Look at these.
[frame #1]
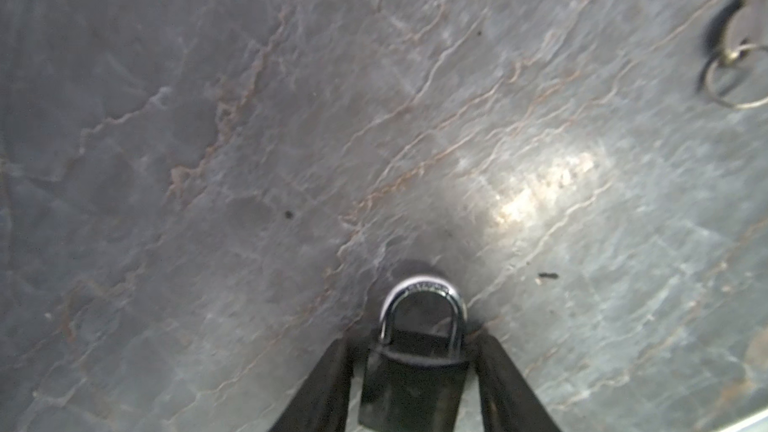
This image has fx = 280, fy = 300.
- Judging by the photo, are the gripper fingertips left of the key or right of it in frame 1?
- left
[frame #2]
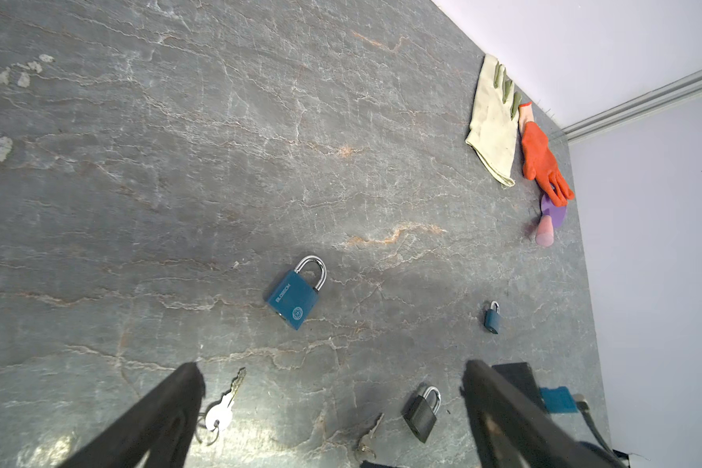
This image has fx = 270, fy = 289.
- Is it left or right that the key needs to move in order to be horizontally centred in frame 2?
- right
